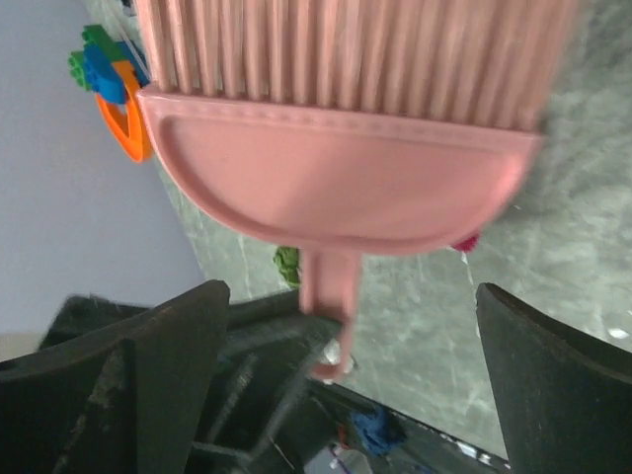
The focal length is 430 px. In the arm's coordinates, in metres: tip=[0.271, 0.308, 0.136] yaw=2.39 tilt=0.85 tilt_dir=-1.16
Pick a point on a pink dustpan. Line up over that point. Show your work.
Pink dustpan: at (337, 183)
Where the gripper would land: (527, 182)
Gap right in the image ≈ -0.008 m
Gap up in the image ≈ 0.036 m
Image right, in the arm's axes = (cos(yaw), sin(yaw)) = (cos(2.39), sin(2.39)) = (-0.731, 0.683)
Image up, in the arm's axes = (-sin(yaw), cos(yaw)) = (-0.683, -0.731)
Move = gap right * image right + gap up * image up = -0.008 * (-0.731, 0.683) + 0.036 * (-0.683, -0.731) = (-0.019, -0.032) m
New position = tip + move = (0.271, 0.308) + (-0.019, -0.032) = (0.252, 0.276) m
Distance to move = sqrt((-0.019)^2 + (-0.032)^2) = 0.037 m
Already lined up (within 0.02 m)? 0.037 >= 0.02, so no
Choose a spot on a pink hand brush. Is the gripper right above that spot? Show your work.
Pink hand brush: at (343, 111)
Where the gripper would land: (527, 182)
Gap right in the image ≈ -0.004 m
Gap up in the image ≈ 0.060 m
Image right, in the arm's axes = (cos(yaw), sin(yaw)) = (cos(2.39), sin(2.39)) = (-0.731, 0.683)
Image up, in the arm's axes = (-sin(yaw), cos(yaw)) = (-0.683, -0.731)
Move = gap right * image right + gap up * image up = -0.004 * (-0.731, 0.683) + 0.060 * (-0.683, -0.731) = (-0.038, -0.047) m
New position = tip + move = (0.271, 0.308) + (-0.038, -0.047) = (0.233, 0.261) m
Distance to move = sqrt((-0.038)^2 + (-0.047)^2) = 0.060 m
Lined up (within 0.02 m)? 0.060 >= 0.02, so no
